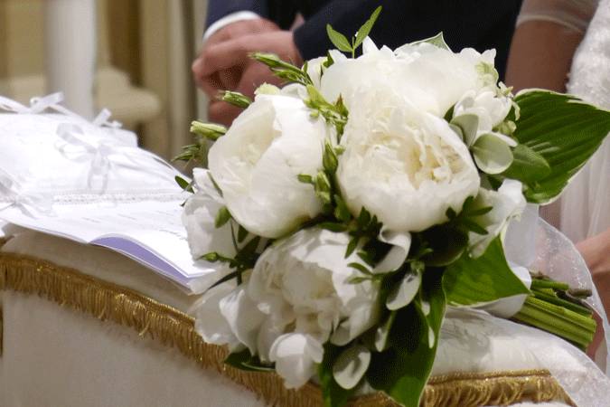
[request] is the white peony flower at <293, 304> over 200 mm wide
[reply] No
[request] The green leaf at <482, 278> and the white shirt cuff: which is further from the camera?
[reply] The white shirt cuff is the farther one.
